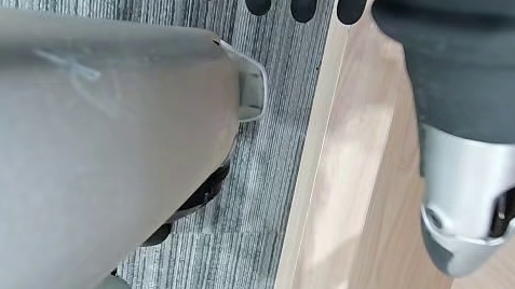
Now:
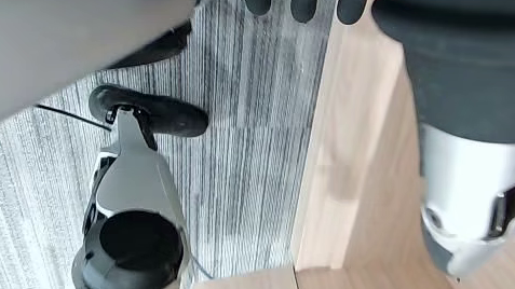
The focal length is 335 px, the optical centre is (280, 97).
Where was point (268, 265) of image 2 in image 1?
out of view
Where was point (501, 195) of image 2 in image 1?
on the gripper
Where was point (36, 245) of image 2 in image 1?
out of view
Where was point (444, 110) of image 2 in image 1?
on the gripper
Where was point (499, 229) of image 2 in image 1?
on the gripper
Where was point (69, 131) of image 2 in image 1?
out of view
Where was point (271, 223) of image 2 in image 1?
out of view
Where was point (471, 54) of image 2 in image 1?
on the gripper
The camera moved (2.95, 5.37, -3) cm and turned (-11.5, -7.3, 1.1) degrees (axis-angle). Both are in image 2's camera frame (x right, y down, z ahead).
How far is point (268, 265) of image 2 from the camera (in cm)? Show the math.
Match in image 1: out of view, so can't triangulate
Depth ≈ 80.9 cm
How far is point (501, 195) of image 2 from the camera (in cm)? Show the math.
Match in image 1: it moves with the camera, so can't triangulate
Depth ≈ 6.4 cm
